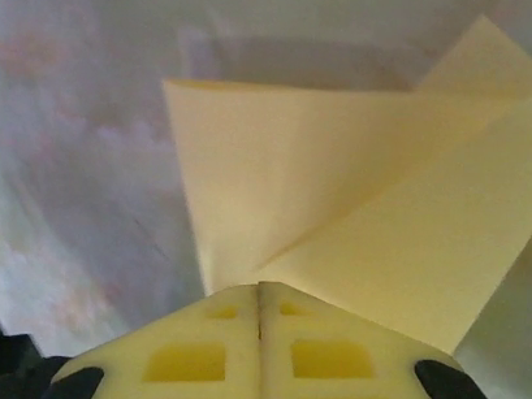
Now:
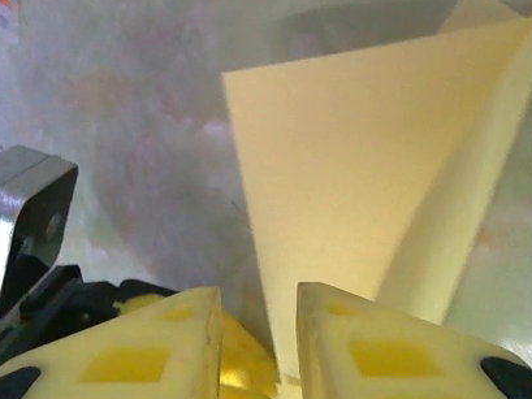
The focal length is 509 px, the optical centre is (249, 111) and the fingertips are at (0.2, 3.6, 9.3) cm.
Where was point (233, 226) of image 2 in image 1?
[140, 246]
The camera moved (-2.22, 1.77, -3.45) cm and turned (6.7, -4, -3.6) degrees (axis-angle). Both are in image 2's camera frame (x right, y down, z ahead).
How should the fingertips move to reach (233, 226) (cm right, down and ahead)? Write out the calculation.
Same point in image 1: (140, 246)
Lens distortion: small
Without the rotation = (140, 246) rotated by (-6.7, 4, 3.6) degrees = (163, 303)
Shift in y = 303 − 226 = 77 px
Pixels from centre = 303 − 111 = 192 px
Depth = (focal length × move down − pixels from centre × move ahead) ÷ shift = (509 × 1.77 − 192 × (-3.45)) ÷ 77 = (900.93 − (-662.4)) ÷ 77 = 1563.33 ÷ 77 = 20.3 cm
Right of the camera = (x − centre x) × depth ÷ focal length = (233 − 249) × 20.3 ÷ 509 = -0.6 cm
Down from the camera = (y − centre y) × depth ÷ focal length = (226 − 111) × 20.3 ÷ 509 = 4.6 cm
Offset = (right, down, depth) − fingertips = (-0.6, 4.6, 20.3) − (0.2, 3.6, 9.3) = (-0.8, 1.0, 11.0) cm
If I closed now, would that point be between the fingertips? no
